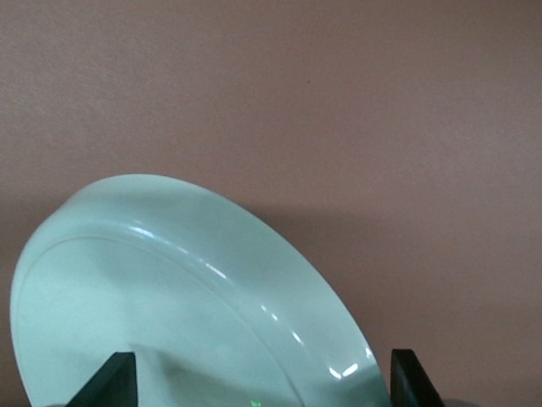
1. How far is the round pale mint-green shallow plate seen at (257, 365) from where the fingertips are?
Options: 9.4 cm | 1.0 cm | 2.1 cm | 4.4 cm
4.4 cm
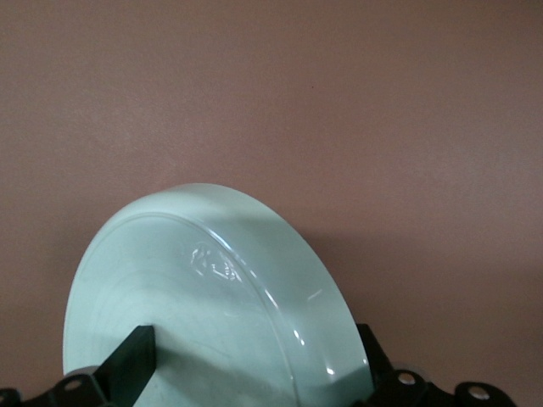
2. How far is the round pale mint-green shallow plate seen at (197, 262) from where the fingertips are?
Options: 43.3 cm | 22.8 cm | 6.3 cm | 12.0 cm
6.3 cm
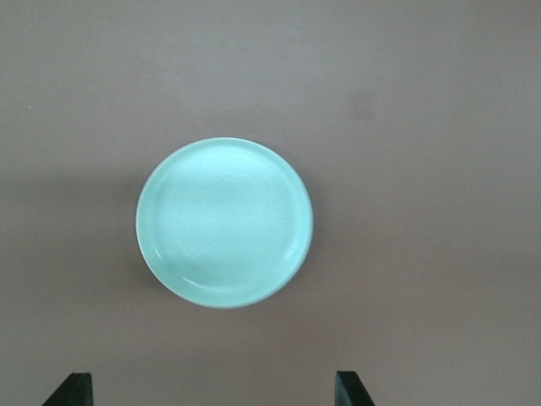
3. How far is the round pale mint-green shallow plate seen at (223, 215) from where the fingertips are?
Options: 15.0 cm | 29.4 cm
29.4 cm
